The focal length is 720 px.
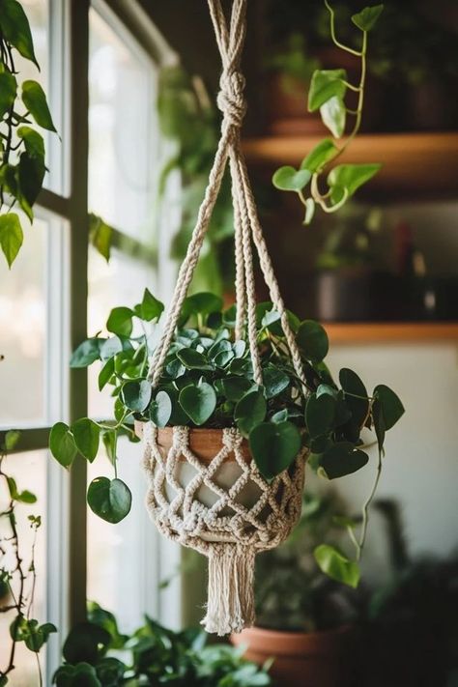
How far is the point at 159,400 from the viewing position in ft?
2.55

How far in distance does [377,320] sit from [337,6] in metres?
0.70

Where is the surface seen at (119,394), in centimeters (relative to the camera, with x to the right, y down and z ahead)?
(-13, 6, 88)

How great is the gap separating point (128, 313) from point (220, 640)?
41.7 inches

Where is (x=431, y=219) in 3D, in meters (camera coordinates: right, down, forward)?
(0.52, -0.32, 1.85)

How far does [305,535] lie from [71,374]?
868mm

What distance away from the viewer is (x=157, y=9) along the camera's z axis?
4.86ft

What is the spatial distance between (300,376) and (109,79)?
0.88 metres

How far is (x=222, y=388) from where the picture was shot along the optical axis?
2.61 ft

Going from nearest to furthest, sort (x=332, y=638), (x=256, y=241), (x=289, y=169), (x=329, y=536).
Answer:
(x=256, y=241), (x=289, y=169), (x=332, y=638), (x=329, y=536)

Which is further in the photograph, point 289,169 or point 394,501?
point 394,501

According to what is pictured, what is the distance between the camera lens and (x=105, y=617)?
1145mm

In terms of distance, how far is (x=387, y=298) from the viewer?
1629 millimetres

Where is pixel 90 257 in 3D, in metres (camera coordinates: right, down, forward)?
(-0.25, -0.15, 1.28)

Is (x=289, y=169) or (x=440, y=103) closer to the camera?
(x=289, y=169)

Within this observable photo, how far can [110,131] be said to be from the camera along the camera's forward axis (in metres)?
1.45

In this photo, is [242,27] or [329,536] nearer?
[242,27]

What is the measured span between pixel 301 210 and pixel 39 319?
907 mm

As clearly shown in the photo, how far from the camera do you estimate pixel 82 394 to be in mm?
1117

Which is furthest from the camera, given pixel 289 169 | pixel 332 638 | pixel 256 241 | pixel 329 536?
pixel 329 536

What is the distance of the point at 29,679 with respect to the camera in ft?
3.35

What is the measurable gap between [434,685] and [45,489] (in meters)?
1.03

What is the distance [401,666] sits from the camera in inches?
63.8
